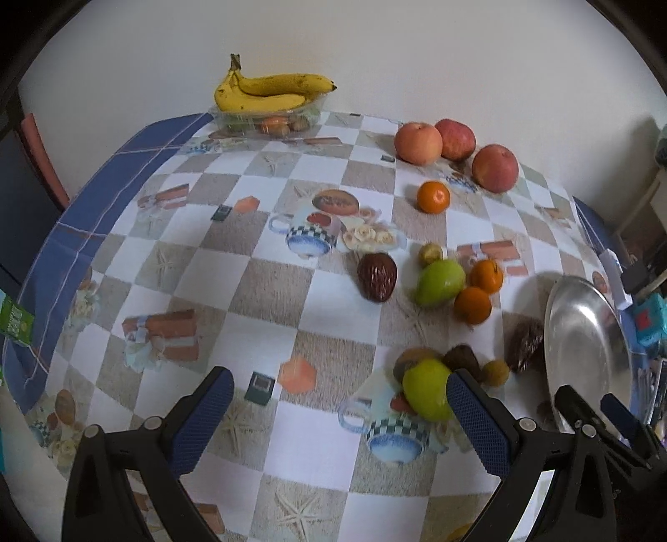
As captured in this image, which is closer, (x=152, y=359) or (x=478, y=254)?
(x=152, y=359)

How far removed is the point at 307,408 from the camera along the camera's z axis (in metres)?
0.183

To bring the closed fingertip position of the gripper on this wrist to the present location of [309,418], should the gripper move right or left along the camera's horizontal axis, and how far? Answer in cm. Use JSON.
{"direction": "left", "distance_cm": 2.1}

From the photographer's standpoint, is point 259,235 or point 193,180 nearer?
point 259,235

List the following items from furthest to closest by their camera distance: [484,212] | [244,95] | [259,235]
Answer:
1. [244,95]
2. [484,212]
3. [259,235]

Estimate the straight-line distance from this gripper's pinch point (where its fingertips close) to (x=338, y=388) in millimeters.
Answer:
74

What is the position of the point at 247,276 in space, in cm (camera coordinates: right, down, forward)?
(-8.6, -1.6, 23.5)

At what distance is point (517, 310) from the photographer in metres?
0.236

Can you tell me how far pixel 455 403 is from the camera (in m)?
0.097

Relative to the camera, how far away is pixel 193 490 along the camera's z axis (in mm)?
138

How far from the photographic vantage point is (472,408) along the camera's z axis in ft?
0.269

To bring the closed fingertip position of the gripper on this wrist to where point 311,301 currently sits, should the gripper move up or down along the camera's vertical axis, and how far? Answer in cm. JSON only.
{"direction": "up", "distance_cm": 2.8}

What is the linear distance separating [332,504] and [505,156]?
46.9 centimetres

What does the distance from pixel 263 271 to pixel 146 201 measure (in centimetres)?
24.1

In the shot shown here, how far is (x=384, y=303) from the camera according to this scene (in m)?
0.231

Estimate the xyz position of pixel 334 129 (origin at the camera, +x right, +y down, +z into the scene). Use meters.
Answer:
(-0.006, -0.290, 0.386)

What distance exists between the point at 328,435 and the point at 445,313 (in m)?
0.151

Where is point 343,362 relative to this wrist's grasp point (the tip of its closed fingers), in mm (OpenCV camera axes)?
(5, 21, 73)

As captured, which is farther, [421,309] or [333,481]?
[421,309]

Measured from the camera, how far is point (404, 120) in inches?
16.13

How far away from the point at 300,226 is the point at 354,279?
3.35 inches

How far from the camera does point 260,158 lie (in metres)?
0.324

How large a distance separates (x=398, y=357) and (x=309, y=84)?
40.3 cm

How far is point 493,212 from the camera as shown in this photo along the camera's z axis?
29.7 centimetres

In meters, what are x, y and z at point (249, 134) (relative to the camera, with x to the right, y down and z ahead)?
(-0.154, -0.278, 0.367)

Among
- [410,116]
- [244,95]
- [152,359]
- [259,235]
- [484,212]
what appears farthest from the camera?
[410,116]

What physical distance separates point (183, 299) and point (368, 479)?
23.0cm
